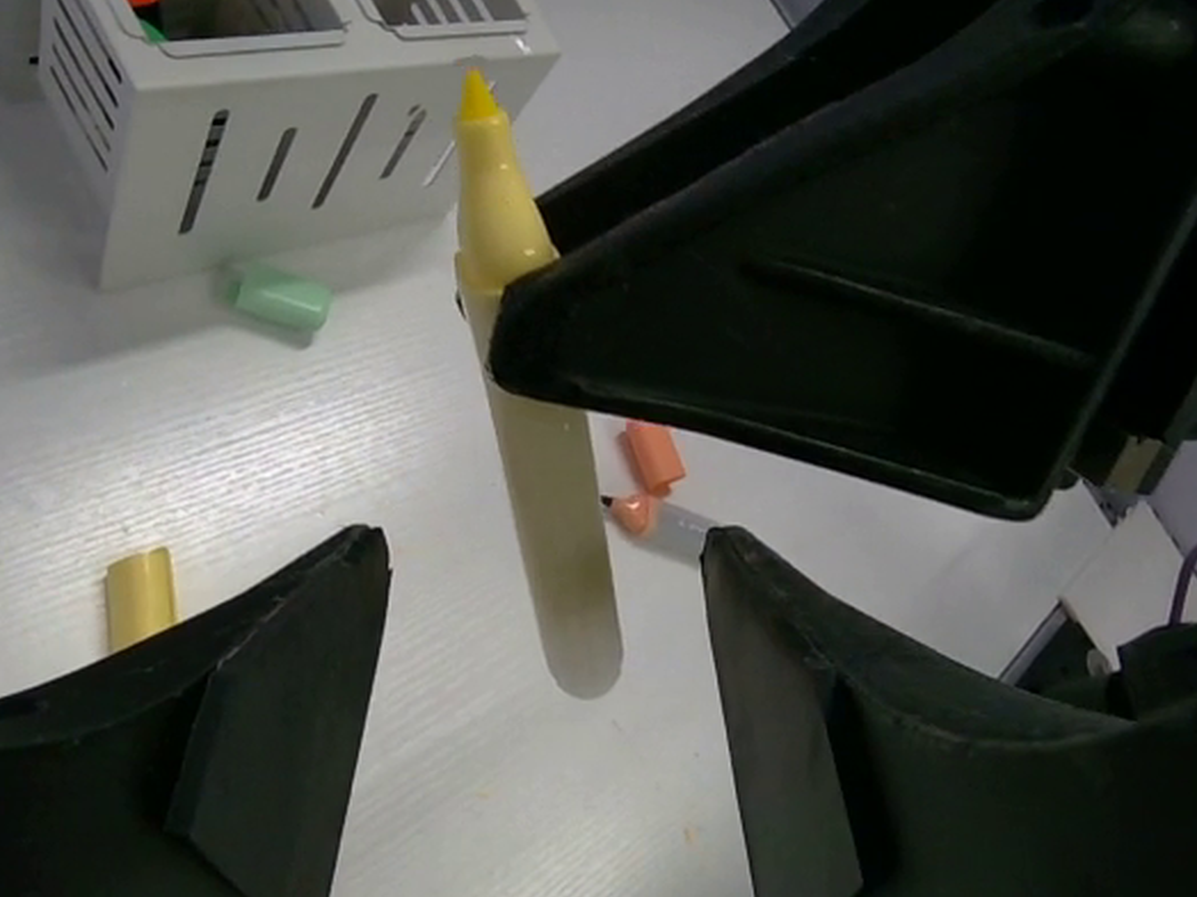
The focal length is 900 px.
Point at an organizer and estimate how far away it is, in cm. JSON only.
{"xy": [330, 10], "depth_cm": 33.5}
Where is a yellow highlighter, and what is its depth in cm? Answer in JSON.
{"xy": [549, 459], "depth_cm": 13.1}
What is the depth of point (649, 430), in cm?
48.7
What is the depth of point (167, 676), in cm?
8.4
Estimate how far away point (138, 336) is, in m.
0.379
